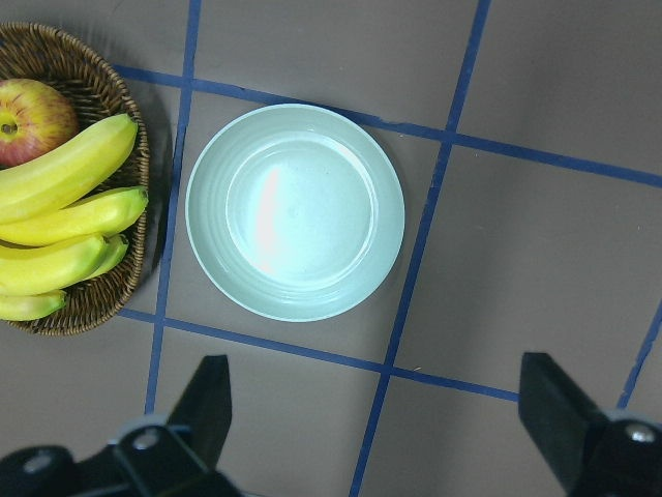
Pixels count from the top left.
Do I correct left or right to get aligned with the wicker basket at (88, 310)? left
State the up/down offset of the plate at (295, 211) from the gripper's pointing line in the gripper frame. I need it in mm. Roughly is fine. up 11 mm
how much left or right till im lined up with the plate at (295, 211)
I need it in mm. Roughly is fine. left 59 mm
If we only count the gripper's forward direction, how far is the plate at (295, 211) from the fingertips (mm)? Roughly is fine. about 296 mm
What is the apple at (30, 120)'s position relative to the fingertips, in the tool frame (mm)? Roughly is fine. left 260 mm, up 90 mm, forward 238 mm
